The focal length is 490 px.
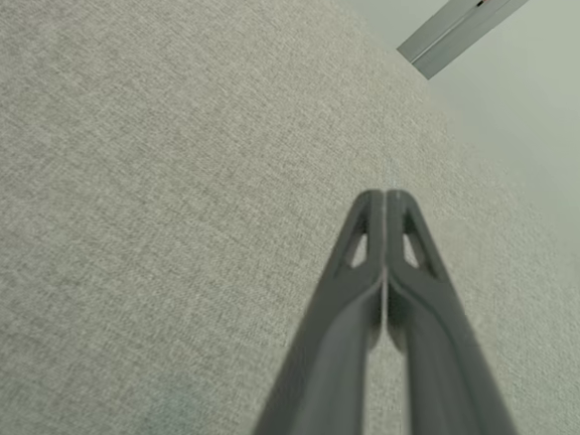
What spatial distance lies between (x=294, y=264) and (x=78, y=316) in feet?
0.27

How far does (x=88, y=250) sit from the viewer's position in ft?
0.54

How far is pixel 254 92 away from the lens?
0.791 ft

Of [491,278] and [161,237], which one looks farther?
[491,278]

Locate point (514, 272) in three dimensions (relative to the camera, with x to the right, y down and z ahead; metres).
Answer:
(0.154, 0.038, 0.316)

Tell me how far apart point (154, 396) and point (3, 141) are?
92 millimetres

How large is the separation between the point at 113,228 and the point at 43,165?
3.0cm

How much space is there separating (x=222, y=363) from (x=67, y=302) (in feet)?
0.17

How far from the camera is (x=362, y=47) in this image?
34.4cm

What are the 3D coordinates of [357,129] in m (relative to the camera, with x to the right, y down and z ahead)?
(0.039, -0.052, 0.280)

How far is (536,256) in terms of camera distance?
352 millimetres

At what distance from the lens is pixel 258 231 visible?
0.667 feet

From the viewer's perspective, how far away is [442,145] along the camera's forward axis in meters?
0.35

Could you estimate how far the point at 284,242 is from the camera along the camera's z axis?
0.21 metres

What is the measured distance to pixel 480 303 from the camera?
0.27 metres

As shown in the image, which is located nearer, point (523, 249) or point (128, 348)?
point (128, 348)

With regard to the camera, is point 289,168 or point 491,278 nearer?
point 289,168

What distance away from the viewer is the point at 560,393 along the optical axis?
27.9cm

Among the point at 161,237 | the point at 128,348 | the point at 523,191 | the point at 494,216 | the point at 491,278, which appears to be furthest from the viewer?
the point at 523,191

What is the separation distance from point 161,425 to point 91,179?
0.270 feet

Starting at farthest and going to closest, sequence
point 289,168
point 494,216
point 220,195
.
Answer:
point 494,216, point 289,168, point 220,195

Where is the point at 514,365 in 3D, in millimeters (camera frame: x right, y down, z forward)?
(127, 85, 264)

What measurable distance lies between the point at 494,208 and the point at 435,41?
0.43 meters
